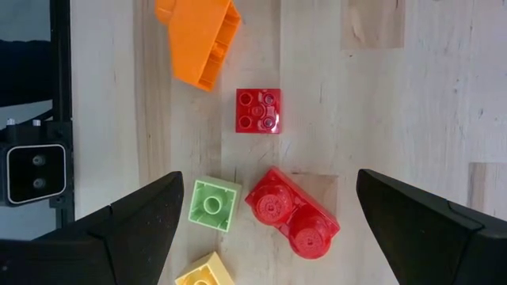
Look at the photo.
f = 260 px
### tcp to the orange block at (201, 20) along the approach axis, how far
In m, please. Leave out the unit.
0.094

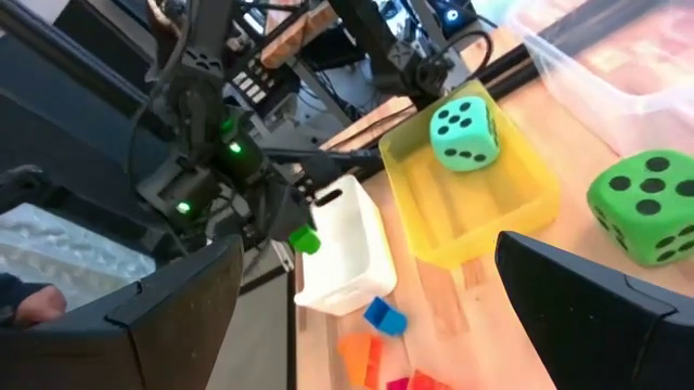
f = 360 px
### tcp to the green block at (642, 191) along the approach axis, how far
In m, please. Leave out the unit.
0.200

